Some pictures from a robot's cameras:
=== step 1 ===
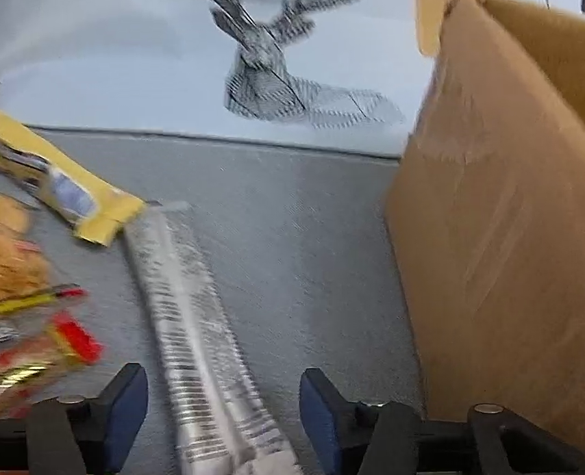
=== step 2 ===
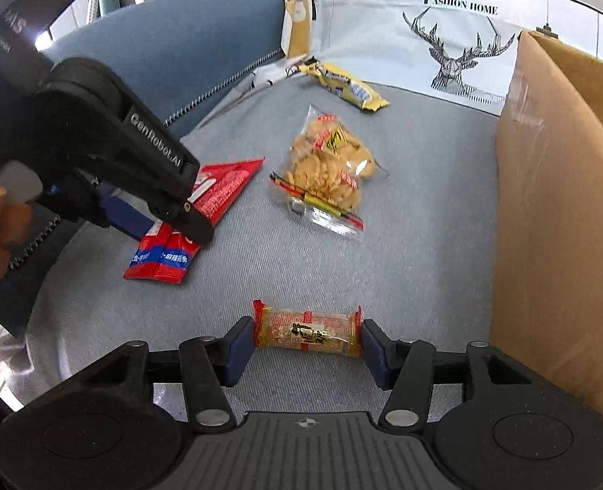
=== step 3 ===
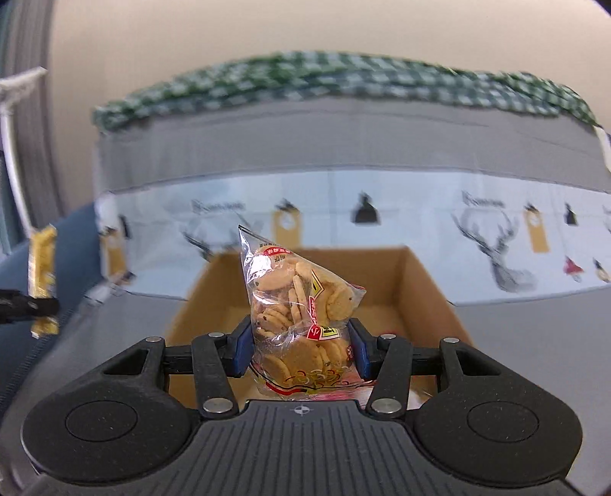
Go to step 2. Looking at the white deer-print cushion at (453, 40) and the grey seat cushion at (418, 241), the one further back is the white deer-print cushion.
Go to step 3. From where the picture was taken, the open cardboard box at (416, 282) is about 353 millimeters away.
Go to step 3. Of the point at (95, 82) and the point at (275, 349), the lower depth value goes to the point at (275, 349).
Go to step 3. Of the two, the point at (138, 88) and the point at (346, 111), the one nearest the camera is the point at (346, 111).
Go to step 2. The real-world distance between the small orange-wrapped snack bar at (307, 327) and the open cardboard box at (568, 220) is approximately 128 millimeters.
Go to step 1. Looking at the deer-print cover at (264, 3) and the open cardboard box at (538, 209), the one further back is the deer-print cover.
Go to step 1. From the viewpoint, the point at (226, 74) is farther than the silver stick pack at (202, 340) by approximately 169 millimeters.
